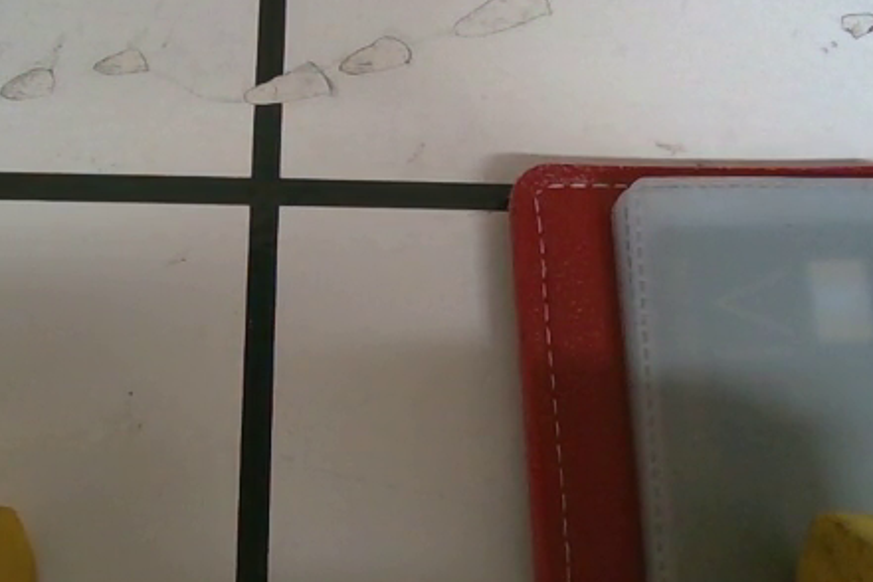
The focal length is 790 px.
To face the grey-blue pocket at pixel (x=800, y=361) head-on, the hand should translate 50 millimeters to the right and 17 millimeters up.
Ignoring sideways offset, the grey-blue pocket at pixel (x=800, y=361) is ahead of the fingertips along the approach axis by 16 millimeters.
